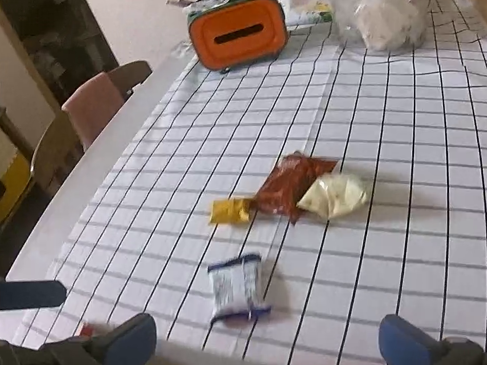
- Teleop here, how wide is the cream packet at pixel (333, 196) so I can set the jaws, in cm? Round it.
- About 5 cm across.
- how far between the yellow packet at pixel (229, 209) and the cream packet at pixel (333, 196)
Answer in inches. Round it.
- They're about 5 in apart.
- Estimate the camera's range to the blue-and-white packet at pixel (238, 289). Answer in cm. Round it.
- Around 40 cm.
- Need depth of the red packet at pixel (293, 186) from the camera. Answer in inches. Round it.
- Depth: 17 in.
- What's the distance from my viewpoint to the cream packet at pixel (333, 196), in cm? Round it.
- 41 cm or so.
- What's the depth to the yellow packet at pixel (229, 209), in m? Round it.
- Close to 0.47 m.
